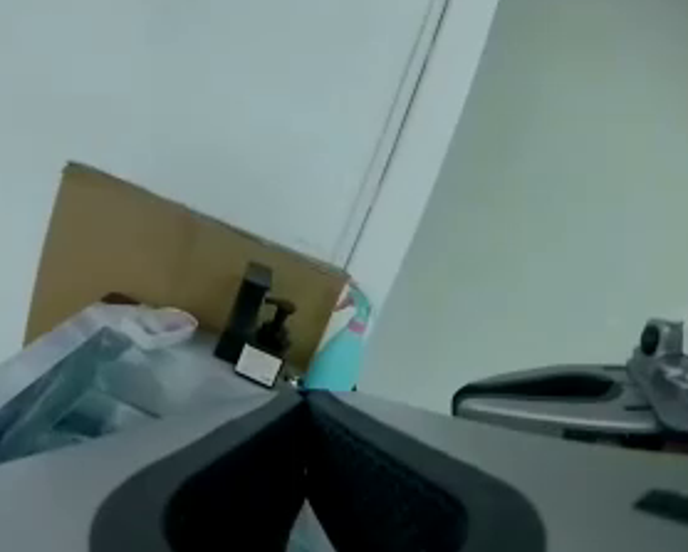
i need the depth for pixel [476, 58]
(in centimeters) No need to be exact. 65 cm
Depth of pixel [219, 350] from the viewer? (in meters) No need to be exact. 0.62 m
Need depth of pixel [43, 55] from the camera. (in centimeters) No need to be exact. 54 cm
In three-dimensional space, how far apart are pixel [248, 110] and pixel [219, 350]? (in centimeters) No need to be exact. 44 cm
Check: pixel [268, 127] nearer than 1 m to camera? yes
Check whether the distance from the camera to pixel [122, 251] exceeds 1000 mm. no
